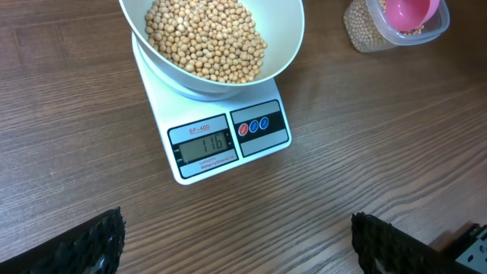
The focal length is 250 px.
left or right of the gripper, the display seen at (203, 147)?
left
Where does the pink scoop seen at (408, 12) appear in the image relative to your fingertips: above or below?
above
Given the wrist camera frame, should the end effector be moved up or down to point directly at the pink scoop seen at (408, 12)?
up
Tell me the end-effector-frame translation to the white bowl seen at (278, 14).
right: 3.6 centimeters / up: 7.4 centimeters / forward: 22.5 centimeters
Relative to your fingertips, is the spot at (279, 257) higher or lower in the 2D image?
lower
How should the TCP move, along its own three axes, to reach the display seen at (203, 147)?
left: 4.4 centimeters / down: 5.6 centimeters / forward: 16.6 centimeters
